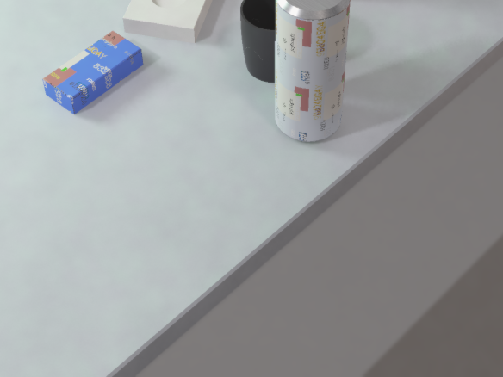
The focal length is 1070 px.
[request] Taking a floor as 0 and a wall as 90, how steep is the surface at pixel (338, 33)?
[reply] 90 degrees
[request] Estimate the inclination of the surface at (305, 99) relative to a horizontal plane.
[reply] 90 degrees
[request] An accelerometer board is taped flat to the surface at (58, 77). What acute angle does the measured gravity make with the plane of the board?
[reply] 90 degrees
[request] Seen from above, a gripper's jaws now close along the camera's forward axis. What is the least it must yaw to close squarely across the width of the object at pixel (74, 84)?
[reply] 48 degrees
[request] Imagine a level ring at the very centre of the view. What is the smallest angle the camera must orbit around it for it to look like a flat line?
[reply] 50 degrees
